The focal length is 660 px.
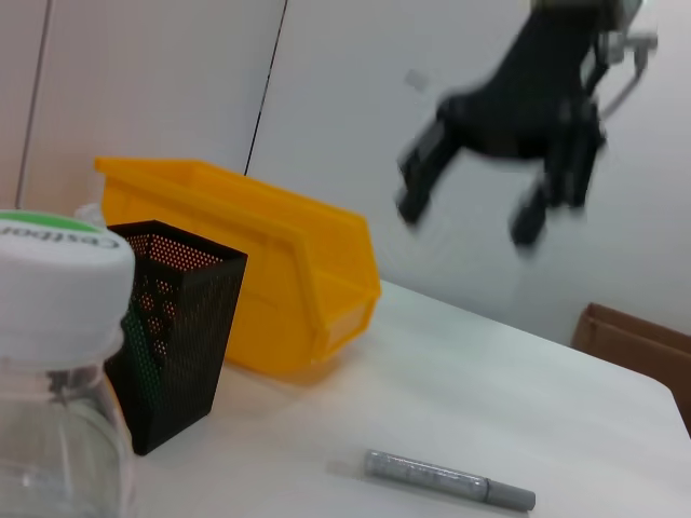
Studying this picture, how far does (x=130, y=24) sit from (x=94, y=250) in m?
0.551

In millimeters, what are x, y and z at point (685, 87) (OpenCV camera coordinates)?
(1168, -588, 2238)

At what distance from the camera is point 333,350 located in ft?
1.644

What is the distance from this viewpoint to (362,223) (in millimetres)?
568

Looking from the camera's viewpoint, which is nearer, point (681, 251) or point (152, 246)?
point (152, 246)

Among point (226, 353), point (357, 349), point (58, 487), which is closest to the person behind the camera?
point (58, 487)

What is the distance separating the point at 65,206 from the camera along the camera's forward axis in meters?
0.599

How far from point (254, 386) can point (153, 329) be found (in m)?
0.144

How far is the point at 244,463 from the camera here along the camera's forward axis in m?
0.381

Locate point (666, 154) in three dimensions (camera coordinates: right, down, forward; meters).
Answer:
(1.140, -0.373, 2.308)

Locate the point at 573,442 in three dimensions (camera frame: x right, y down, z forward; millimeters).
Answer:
(188, 145, 530)

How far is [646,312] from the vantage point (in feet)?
7.977

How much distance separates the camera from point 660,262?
239.1cm

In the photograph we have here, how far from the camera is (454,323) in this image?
75.6 centimetres

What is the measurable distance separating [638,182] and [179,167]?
2142 mm

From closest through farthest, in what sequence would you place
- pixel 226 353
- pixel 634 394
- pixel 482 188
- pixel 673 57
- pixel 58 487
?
pixel 58 487 → pixel 226 353 → pixel 634 394 → pixel 482 188 → pixel 673 57

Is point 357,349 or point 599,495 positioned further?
point 357,349

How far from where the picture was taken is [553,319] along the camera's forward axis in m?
2.520

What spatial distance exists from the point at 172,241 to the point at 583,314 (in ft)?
7.462

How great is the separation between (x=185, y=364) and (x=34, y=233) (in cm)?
26.4

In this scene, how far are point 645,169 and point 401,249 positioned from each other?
1795 millimetres

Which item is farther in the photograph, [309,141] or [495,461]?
[309,141]

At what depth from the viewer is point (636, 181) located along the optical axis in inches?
92.70
